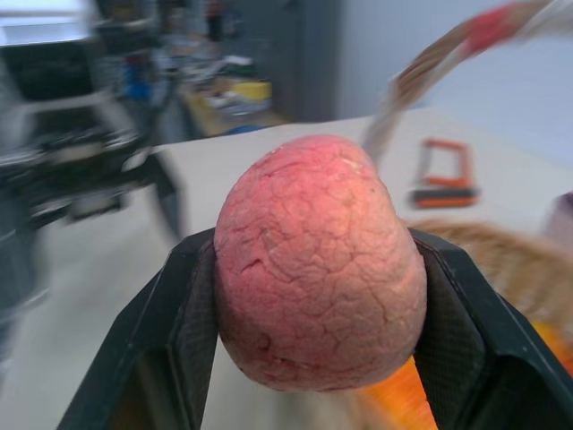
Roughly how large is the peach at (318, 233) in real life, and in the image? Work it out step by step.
Real span ≈ 5.7 cm
Opposite edges: (315, 135), (325, 390)
Span in the image = √((325 - 315)² + (390 - 135)²) = 255 px
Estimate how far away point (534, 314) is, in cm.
26.2
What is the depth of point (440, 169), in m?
0.545
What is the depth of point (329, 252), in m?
0.065
